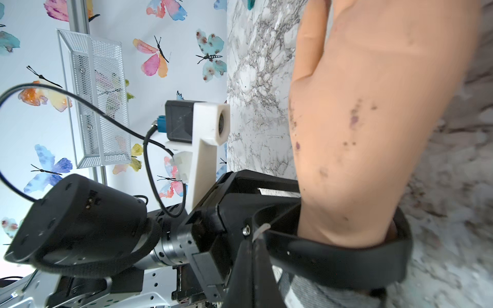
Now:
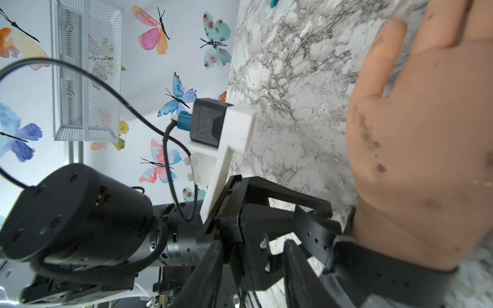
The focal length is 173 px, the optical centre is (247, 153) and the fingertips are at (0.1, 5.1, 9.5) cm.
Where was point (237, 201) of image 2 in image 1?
[220, 192]
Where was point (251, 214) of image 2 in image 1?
[231, 202]
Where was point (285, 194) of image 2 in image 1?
[271, 181]
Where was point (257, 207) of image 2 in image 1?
[239, 195]
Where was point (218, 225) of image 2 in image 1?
[200, 217]
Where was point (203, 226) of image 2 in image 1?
[186, 218]
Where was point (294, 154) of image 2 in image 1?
[284, 146]
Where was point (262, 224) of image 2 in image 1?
[242, 210]
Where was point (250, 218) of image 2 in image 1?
[229, 206]
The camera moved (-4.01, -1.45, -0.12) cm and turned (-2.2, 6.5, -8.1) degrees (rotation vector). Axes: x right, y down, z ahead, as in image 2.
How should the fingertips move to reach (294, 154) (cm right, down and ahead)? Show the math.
Same point in image 1: (284, 146)
Lens distortion: small
With the camera's turn undone = (284, 146) rotated by (2.2, -6.5, 8.1) degrees = (265, 143)
Shift in x = 265 - 294 = -29 px
Pixels from centre = 265 - 247 = 18 px
Depth = (focal length × move right - pixels from centre × move ahead) / shift = (173 × (-4.01) - 18 × (-0.12)) / (-29) = (-693.73 - (-2.16)) / (-29) = -691.57 / (-29) = 23.8 cm
Right of the camera = (x - centre x) × depth / focal length = (294 - 247) × 23.8 / 173 = 6.5 cm
Down from the camera = (y - centre y) × depth / focal length = (154 - 153) × 23.8 / 173 = 0.1 cm
From the fingertips = (right, down, depth) - fingertips = (6.5, 0.1, 23.8) - (0.1, 5.1, 9.5) = (6.4, -5.0, 14.3) cm
Would closing now pinch that exact spot? no
